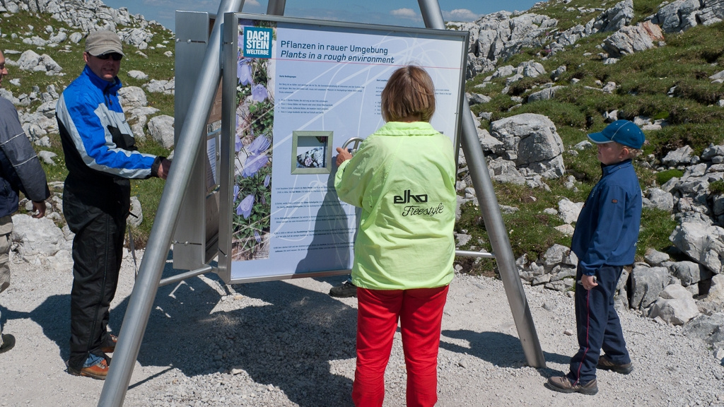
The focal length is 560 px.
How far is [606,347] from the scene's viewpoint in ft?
14.2

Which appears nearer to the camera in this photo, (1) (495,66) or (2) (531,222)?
(2) (531,222)

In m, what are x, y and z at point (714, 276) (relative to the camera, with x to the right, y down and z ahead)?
(3.68, 0.76, 5.83)

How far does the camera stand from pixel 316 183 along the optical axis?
3668 millimetres

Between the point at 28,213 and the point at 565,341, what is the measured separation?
6.35 meters

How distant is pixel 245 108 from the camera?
3.29 metres

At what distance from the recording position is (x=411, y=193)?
294 centimetres

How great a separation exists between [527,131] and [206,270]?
26.1 ft

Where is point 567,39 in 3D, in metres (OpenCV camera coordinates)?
(9.43, -7.51, 25.61)

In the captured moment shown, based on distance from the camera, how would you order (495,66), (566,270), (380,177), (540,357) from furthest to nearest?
(495,66), (566,270), (540,357), (380,177)

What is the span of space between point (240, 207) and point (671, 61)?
51.1 feet

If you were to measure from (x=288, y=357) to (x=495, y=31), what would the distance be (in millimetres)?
37032

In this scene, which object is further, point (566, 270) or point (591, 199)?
point (566, 270)

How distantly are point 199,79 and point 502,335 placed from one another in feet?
11.2

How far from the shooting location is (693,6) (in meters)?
22.2

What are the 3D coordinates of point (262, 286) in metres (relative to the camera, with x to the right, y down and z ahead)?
(-1.04, 0.87, 5.86)

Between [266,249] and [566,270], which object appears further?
[566,270]

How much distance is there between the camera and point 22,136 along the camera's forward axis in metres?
3.92

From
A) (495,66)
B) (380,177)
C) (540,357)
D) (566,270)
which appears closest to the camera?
(380,177)

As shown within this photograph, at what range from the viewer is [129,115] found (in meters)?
13.4

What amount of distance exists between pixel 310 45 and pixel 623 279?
13.9 feet

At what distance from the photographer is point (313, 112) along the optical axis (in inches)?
137

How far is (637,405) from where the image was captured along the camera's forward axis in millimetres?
3883
